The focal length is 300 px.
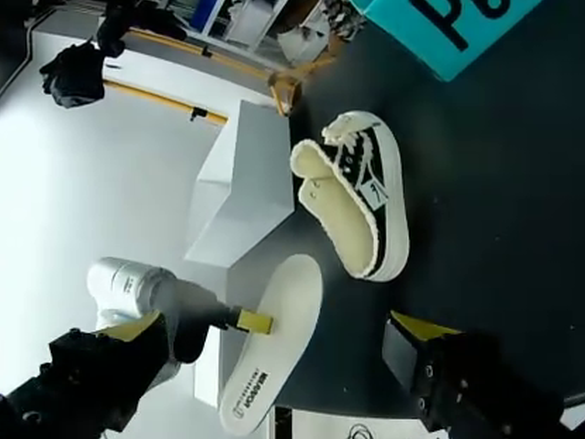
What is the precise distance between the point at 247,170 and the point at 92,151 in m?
1.602

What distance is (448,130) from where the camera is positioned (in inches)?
12.39

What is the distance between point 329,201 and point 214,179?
621 mm

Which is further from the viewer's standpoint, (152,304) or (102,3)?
(102,3)

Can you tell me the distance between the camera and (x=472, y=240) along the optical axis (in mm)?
264

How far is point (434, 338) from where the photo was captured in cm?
7.8

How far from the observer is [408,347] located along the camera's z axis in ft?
0.277

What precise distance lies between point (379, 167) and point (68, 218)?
1.731m

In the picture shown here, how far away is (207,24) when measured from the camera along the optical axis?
196.2 centimetres

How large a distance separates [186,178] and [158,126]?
18.60 inches

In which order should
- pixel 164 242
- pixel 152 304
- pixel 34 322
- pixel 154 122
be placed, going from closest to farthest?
pixel 152 304, pixel 34 322, pixel 164 242, pixel 154 122

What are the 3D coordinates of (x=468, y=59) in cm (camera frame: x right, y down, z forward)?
(22.4, -19.7, 28.5)

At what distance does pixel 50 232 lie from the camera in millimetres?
1274

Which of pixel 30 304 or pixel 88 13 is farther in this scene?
pixel 88 13

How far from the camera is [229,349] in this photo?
0.739 metres

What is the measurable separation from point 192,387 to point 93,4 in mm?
3179

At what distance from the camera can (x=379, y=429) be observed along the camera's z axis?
1033mm

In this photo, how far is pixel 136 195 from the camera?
165.2 cm

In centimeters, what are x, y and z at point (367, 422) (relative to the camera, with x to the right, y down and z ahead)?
(35.6, 93.7, 110.9)

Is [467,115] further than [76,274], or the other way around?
[76,274]

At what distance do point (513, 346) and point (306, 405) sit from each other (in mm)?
339

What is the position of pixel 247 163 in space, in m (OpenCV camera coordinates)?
(-0.092, -0.116, 0.600)

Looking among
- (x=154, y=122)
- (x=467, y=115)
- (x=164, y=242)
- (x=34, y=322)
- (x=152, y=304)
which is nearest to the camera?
(x=467, y=115)
